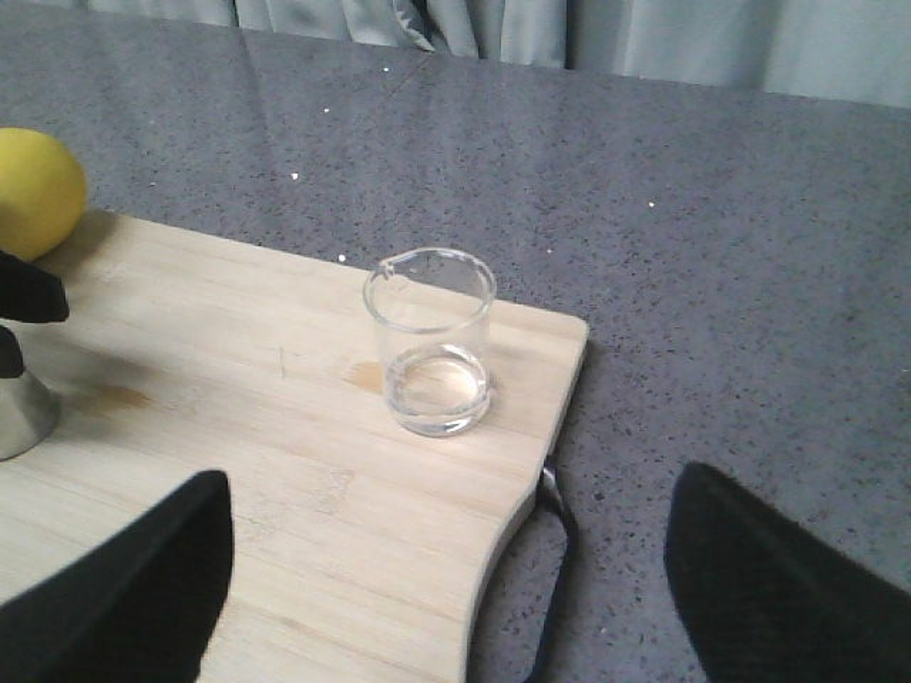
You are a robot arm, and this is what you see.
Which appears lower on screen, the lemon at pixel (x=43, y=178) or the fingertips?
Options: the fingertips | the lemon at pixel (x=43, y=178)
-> the fingertips
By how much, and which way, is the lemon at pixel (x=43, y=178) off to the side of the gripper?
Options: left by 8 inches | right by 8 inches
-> left by 8 inches
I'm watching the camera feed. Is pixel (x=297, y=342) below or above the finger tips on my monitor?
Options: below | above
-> above
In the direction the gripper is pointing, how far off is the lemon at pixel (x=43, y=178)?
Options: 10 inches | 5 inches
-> 10 inches
